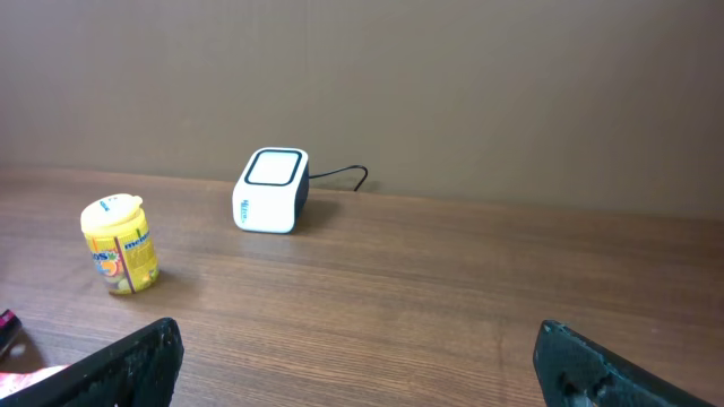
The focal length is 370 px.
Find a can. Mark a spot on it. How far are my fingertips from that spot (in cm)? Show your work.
Where the fingertips would meet: pixel (357, 336), depth ~ 9.5 cm
Can: pixel (114, 225), depth ~ 36.3 cm
Ahead = object depth - fingertip depth = 36.3 - 9.5 = 26.8 cm
Right of the fingertips ~ -24.3 cm
Down from the fingertips ~ -1.1 cm
Total distance = sqrt(ahead**2 + right**2 + down**2) = sqrt(26.8**2 + (-24.3)**2 + (-1.1)**2) = 36.2 cm
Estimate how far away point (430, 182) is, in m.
0.64
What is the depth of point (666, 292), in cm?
40.9
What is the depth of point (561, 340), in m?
0.08
